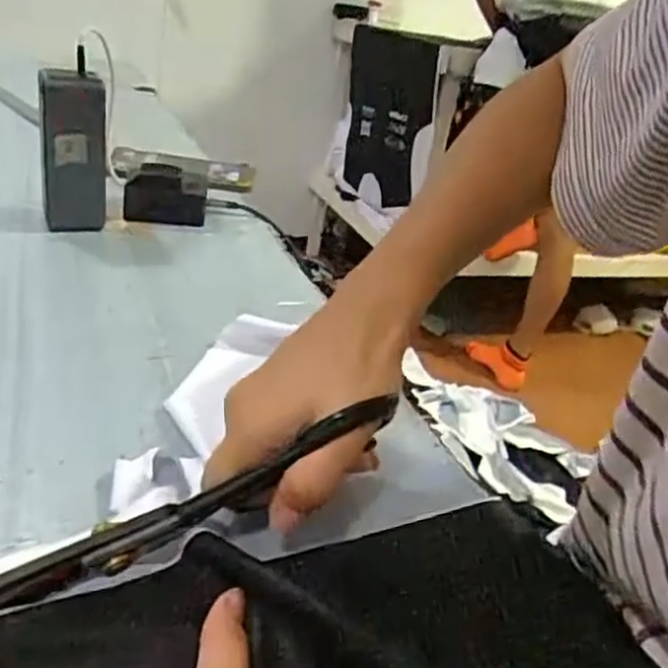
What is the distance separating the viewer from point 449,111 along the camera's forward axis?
5.393 ft

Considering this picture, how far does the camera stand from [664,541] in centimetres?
28.0

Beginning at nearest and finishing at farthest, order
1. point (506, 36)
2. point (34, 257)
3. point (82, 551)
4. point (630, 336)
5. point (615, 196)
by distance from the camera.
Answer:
point (82, 551) → point (615, 196) → point (34, 257) → point (506, 36) → point (630, 336)

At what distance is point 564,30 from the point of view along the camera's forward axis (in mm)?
1461

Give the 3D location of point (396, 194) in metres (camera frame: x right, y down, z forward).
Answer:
(0.190, -0.429, 2.114)

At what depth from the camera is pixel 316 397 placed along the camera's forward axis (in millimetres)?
298

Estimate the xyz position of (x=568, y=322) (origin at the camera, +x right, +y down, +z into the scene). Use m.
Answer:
(0.747, -0.041, 2.231)

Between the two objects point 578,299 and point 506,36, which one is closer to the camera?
point 506,36

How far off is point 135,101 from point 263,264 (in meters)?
0.735

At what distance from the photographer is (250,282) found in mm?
579

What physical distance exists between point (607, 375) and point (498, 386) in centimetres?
27.1

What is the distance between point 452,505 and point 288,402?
0.117 metres

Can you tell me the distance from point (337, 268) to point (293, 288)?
1.670 metres

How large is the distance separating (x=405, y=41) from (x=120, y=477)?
172.5 centimetres

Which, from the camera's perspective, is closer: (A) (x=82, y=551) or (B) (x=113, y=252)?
(A) (x=82, y=551)

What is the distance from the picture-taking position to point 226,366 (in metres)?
0.440

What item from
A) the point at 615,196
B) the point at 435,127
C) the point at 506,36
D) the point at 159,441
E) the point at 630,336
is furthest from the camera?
the point at 630,336

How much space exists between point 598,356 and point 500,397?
0.276 m

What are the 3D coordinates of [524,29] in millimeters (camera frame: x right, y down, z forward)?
(421, -674, 1501)

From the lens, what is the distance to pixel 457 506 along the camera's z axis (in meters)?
0.363

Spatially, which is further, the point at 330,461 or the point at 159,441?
the point at 159,441

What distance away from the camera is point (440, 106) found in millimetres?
1629

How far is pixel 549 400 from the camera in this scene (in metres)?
1.767
